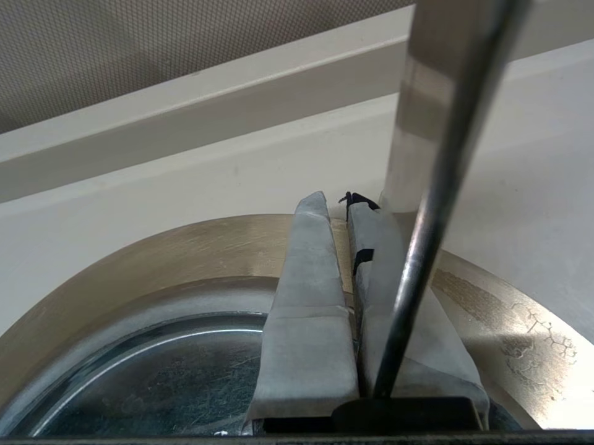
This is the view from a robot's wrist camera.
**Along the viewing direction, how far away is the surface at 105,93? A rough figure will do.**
16 cm

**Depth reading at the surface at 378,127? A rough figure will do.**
15 cm

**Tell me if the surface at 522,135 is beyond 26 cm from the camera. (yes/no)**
no

